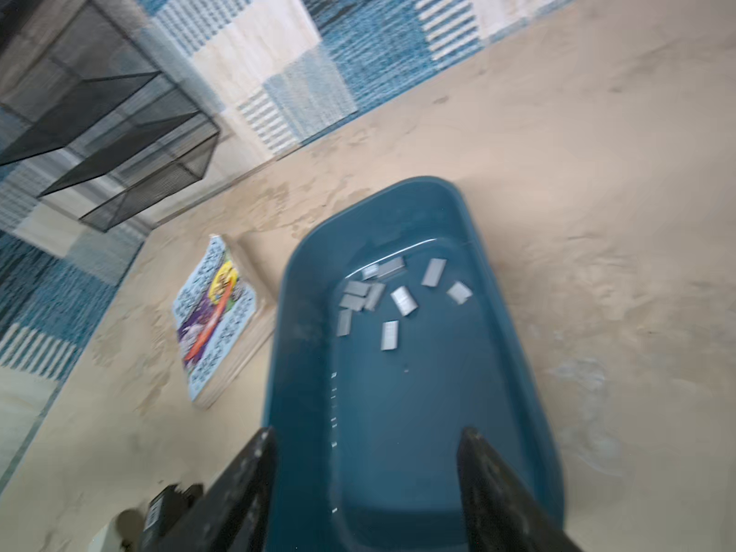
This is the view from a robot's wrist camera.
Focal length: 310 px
Operator: Hey, which is nearer the camera, the staples @ (406, 302) or the book @ (212, 315)?
Robot: the staples
Operator: Is the distance from the camera to the surface at (578, 461) greater than the distance to the blue tray @ (298, 335)? Return a boolean.
Robot: false
Operator: Please verify whether the lens is less than 50 centimeters from the surface at (158, 460). Return a boolean.
Robot: true
Operator: what's the gap in depth from the surface at (443, 30) to the surface at (35, 75)
Robot: about 8.8 centimeters
Operator: the depth at the surface at (6, 140)?
Robot: about 60.0 centimeters
Operator: Compute the depth of the surface at (304, 160) in camera coordinates.
Robot: about 53.0 centimeters
Operator: For this image, determine the depth of the surface at (732, 491).
Robot: about 13.7 centimeters
